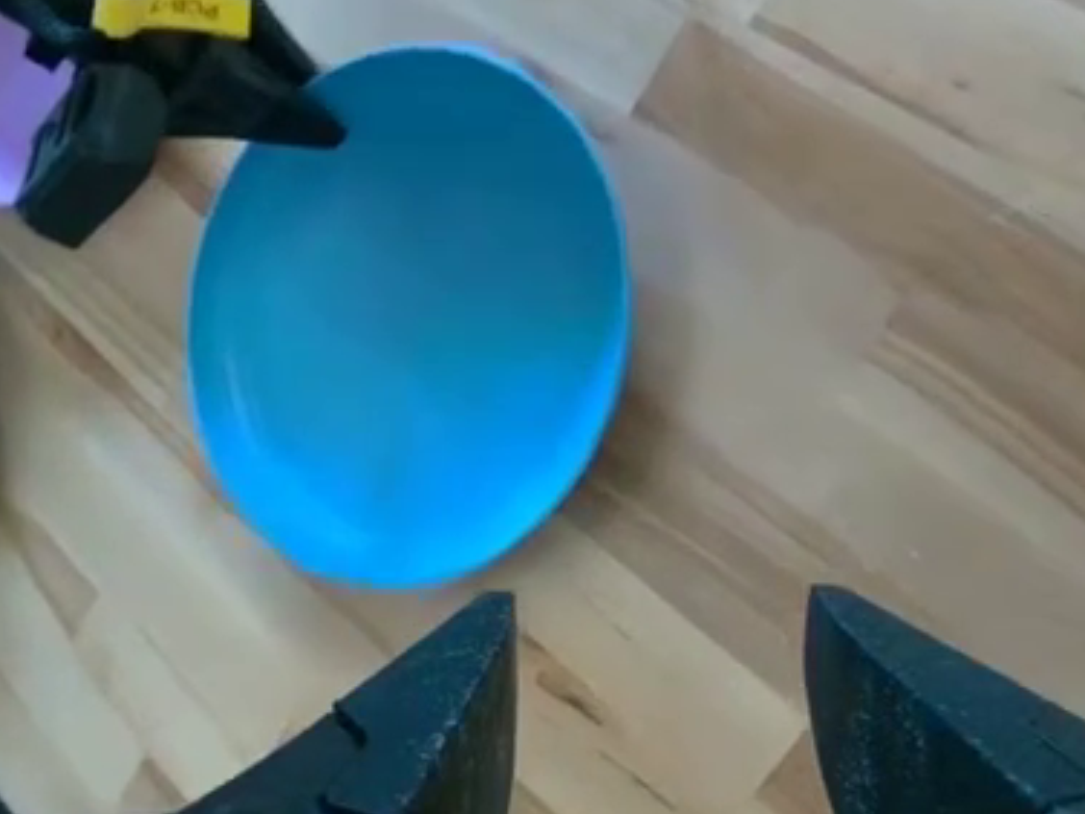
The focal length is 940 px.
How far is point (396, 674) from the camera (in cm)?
8.2
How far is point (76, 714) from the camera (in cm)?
46.0
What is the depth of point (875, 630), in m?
0.09
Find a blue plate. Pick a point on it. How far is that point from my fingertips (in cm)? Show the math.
Where the fingertips would meet: at (665, 627), depth: about 10.9 cm
Blue plate: at (414, 298), depth: about 37.0 cm
Forward = object depth - fingertip depth = 37.0 - 10.9 = 26.1 cm
Right of the fingertips: about -7.4 cm
Down from the fingertips: about -8.6 cm
Distance = sqrt(forward^2 + right^2 + down^2) = sqrt(26.1^2 + (-7.4)^2 + (-8.6)^2) = 28.5 cm
